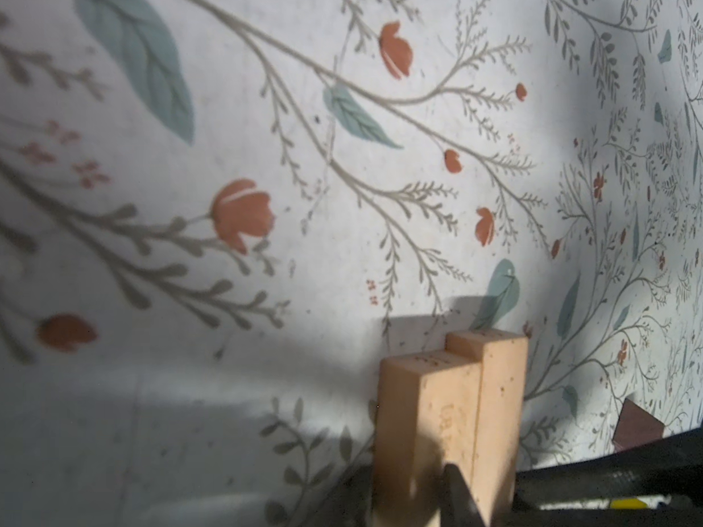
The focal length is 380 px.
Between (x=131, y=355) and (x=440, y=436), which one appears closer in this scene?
(x=131, y=355)

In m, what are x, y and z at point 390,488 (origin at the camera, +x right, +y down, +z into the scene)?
(0.010, 0.051, 0.092)

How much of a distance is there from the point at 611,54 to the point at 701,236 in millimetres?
284

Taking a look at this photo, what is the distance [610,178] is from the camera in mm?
181

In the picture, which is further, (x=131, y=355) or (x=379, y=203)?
(x=379, y=203)

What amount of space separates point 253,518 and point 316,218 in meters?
0.059

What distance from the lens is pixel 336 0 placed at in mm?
83

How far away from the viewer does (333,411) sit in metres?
0.091

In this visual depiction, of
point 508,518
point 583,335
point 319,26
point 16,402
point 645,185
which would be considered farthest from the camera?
point 645,185

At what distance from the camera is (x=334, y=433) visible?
0.091 m

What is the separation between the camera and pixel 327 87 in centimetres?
8.4

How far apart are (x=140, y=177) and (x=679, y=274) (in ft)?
1.255

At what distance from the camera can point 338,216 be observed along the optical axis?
0.088m

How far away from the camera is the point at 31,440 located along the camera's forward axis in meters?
0.061

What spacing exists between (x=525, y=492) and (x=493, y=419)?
37 mm

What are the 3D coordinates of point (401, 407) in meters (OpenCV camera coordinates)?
(0.013, 0.033, 0.091)

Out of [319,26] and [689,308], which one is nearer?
[319,26]

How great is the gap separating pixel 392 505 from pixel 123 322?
0.228ft

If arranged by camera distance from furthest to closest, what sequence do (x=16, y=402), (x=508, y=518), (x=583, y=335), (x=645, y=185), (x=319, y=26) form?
(x=645, y=185)
(x=583, y=335)
(x=508, y=518)
(x=319, y=26)
(x=16, y=402)

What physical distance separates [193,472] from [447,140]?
0.094 metres

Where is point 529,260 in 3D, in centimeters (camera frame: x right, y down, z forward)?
(6.9, -0.1, 13.9)

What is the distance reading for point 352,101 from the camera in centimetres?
8.7

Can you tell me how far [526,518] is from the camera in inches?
4.23
